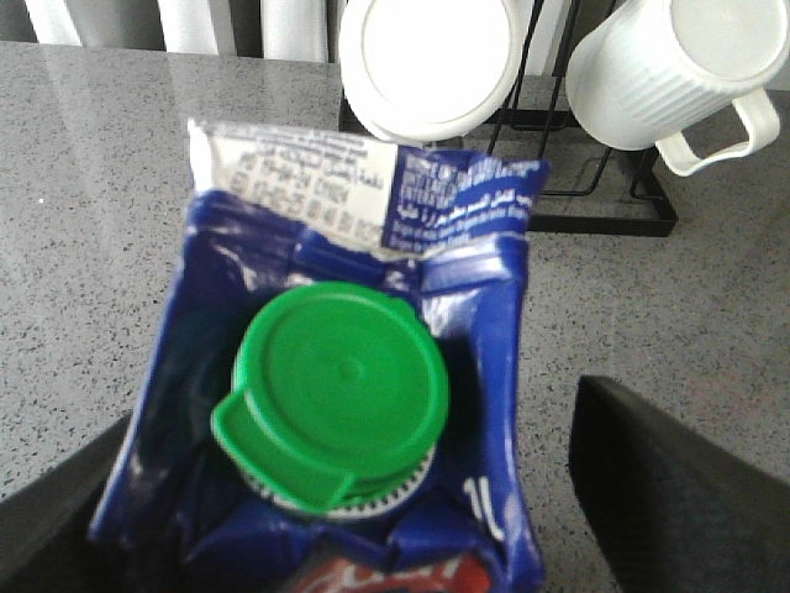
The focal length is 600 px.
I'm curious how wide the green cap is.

2.9 cm

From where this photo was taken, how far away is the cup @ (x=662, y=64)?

30.2 cm

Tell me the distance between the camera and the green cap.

8.0 cm

